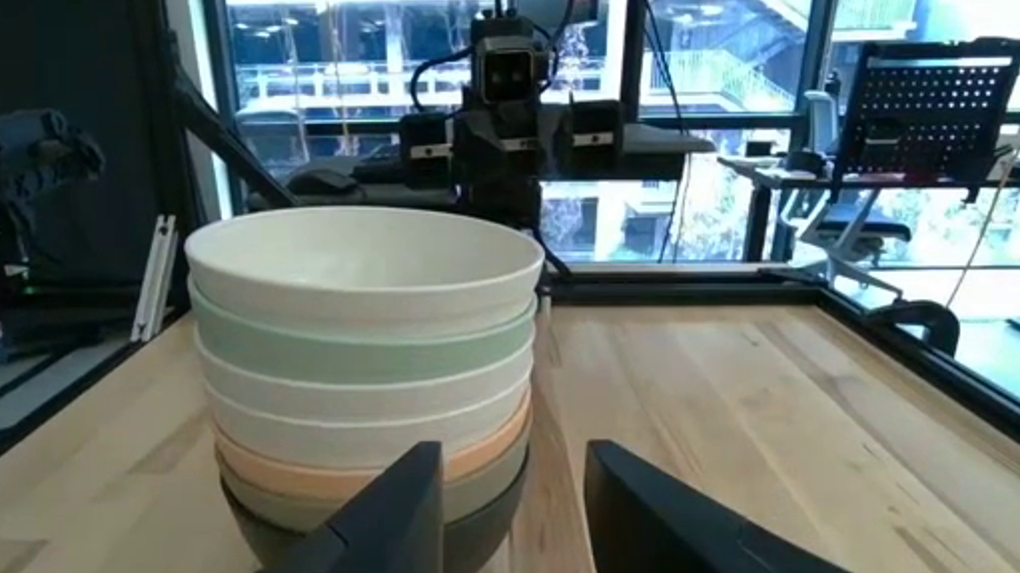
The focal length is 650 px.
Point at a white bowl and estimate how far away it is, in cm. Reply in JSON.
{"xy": [358, 272], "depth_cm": 34.1}
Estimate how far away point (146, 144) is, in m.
0.698
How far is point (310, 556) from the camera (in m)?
0.068
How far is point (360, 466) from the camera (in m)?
0.237
